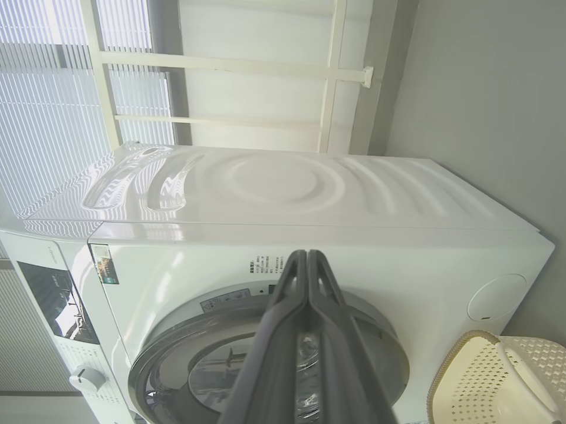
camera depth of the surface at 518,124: 54.2 centimetres
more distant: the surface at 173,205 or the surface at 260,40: The surface at 260,40
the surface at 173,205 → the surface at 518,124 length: 65.5 centimetres
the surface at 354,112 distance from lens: 131.5 centimetres
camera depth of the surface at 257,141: 135.0 centimetres
